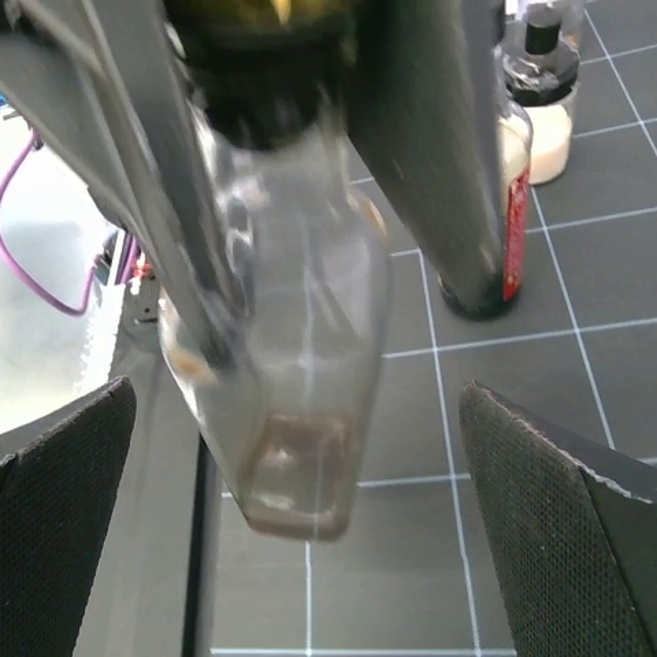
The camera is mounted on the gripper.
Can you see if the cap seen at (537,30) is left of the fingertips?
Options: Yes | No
No
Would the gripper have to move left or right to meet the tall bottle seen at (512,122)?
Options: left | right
right
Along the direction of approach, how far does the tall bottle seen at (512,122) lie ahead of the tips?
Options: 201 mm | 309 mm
201 mm
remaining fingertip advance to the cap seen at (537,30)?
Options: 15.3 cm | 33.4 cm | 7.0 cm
33.4 cm
